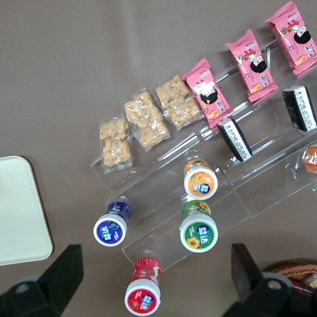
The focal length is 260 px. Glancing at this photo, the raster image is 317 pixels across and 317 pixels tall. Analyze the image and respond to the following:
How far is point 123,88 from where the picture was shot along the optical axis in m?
0.562

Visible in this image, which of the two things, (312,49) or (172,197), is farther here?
(172,197)

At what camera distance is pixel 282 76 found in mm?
524

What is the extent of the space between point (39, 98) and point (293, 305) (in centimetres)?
61.6

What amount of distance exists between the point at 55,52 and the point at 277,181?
57.1cm

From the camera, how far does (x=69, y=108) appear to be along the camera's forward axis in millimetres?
582

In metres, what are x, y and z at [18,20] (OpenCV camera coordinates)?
(-0.295, -0.292, 0.556)

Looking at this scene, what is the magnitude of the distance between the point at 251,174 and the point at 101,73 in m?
0.404

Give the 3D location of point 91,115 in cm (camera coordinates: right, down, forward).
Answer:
(-14.9, -9.7, 58.1)

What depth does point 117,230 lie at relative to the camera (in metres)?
0.443

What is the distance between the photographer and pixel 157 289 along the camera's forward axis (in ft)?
1.314

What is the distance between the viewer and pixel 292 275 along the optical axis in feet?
1.854

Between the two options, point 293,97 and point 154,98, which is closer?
point 293,97

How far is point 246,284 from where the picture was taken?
0.105m

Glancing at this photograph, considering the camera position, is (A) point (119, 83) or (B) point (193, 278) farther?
(B) point (193, 278)

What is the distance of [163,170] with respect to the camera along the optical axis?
1.933 feet

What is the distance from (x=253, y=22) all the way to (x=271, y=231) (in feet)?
1.549
